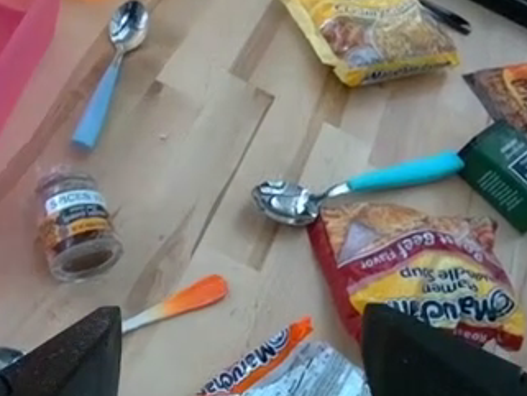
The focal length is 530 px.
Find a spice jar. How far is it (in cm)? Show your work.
Location: (76, 229)
Edge pixels: (53, 172), (92, 275)
Size in pixels = sqrt((92 - 53)^2 + (275 - 172)^2) = 110 px
Physical size ≈ 6.2 cm
Distance = focal length * physical size / size in pixels = 530 * 6.2 / 110 = 29.9 cm
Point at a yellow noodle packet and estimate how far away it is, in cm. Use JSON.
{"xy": [366, 25], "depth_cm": 44.9}
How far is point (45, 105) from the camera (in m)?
0.370
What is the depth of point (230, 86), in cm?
42.2
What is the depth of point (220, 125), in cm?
40.0
